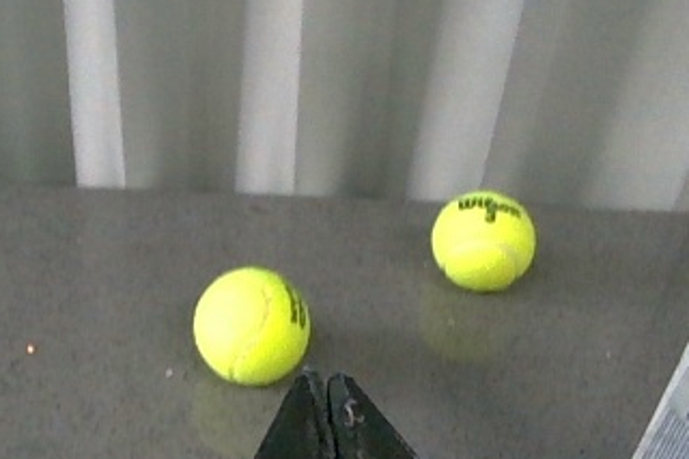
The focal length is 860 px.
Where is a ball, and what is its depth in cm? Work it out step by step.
Pixel: (248, 313)
Endpoints: (251, 268), (251, 384)
Size in the image = 384 - 268 = 116 px
Real size ~ 6.6 cm
Depth = focal length * real size / size in the image = 860 * 6.6 / 116 = 48.9 cm
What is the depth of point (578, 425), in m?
0.498
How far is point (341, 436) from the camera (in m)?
0.085
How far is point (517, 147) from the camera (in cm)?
70.0
